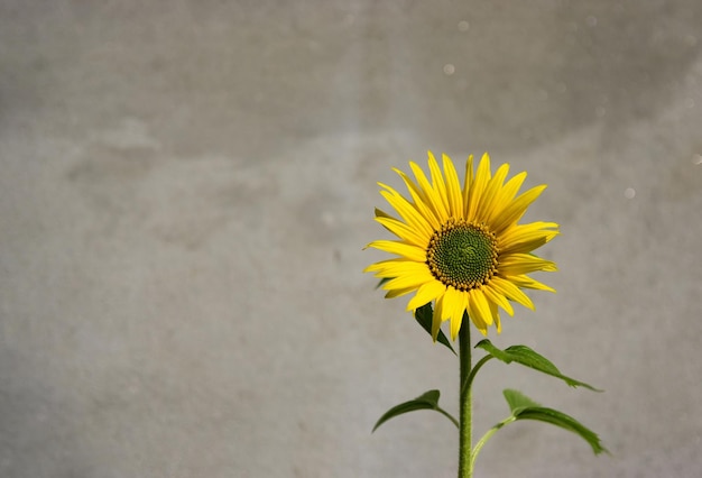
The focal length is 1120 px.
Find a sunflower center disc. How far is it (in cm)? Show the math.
Position in the image: (462, 255)
Opposite edges: (427, 248), (497, 262)
Size in pixels = sqrt((497 - 427)**2 + (262 - 248)**2) = 71 px
Physical size ~ 5.1 cm
Depth = focal length * physical size / size in pixels = 1120 * 5.1 / 71 = 80.5 cm
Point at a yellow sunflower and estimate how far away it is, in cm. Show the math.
Position in the image: (462, 244)
Opposite edges: (377, 210), (554, 291)
Size in pixels = sqrt((554 - 377)**2 + (291 - 210)**2) = 195 px
Physical size ~ 14.2 cm
Depth = focal length * physical size / size in pixels = 1120 * 14.2 / 195 = 81.6 cm
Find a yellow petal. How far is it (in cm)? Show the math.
Position in the image: (478, 186)
Opposite edges: (469, 220), (487, 154)
Size in pixels = sqrt((487 - 469)**2 + (220 - 154)**2) = 68 px
Physical size ~ 5.1 cm
Depth = focal length * physical size / size in pixels = 1120 * 5.1 / 68 = 84.0 cm
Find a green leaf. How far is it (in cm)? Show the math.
Position in the image: (529, 361)
Opposite edges: (478, 342), (601, 391)
Size in pixels = sqrt((601 - 478)**2 + (391 - 342)**2) = 132 px
Physical size ~ 9.1 cm
Depth = focal length * physical size / size in pixels = 1120 * 9.1 / 132 = 77.2 cm
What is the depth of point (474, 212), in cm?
83.2
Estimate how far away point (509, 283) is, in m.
0.792
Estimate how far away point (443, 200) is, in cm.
82.6
